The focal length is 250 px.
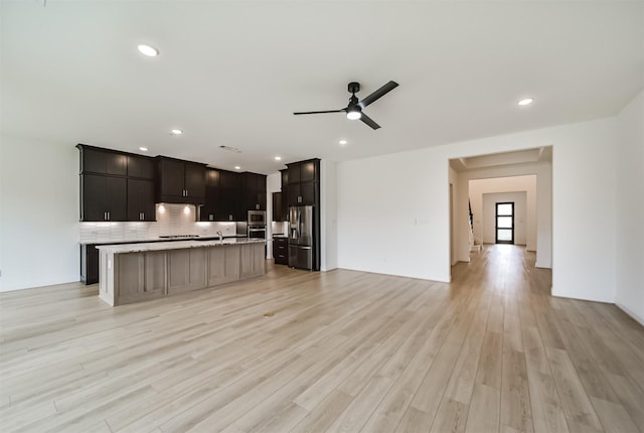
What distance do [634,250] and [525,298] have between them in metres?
1.43

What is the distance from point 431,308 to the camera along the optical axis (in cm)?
371

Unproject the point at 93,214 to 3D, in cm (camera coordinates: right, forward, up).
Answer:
(-479, 533, 3)

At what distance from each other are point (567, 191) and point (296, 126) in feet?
14.8

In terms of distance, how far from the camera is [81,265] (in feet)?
17.5

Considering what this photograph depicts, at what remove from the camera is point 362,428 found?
5.21 feet

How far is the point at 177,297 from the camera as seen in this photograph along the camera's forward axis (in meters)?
4.27

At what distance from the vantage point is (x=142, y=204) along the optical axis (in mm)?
6023

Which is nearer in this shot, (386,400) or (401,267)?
(386,400)

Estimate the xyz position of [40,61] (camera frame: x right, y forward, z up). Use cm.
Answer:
(-264, 239, 145)

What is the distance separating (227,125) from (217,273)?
9.18ft

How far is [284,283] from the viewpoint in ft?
17.0

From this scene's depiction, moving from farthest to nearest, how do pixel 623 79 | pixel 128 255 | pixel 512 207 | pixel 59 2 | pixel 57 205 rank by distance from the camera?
pixel 512 207, pixel 57 205, pixel 128 255, pixel 623 79, pixel 59 2

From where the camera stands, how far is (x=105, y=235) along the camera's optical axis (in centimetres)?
570

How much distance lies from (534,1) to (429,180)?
3.82 metres

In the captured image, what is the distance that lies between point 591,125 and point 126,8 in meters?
5.97

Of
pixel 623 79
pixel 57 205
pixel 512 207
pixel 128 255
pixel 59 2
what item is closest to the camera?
pixel 59 2

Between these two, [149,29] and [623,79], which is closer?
[149,29]

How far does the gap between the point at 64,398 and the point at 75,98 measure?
3259mm

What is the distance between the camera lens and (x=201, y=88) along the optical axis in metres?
2.86

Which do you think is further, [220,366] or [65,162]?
[65,162]

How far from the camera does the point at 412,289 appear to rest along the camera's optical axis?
186 inches

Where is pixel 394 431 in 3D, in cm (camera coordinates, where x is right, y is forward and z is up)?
(45, 157, -132)
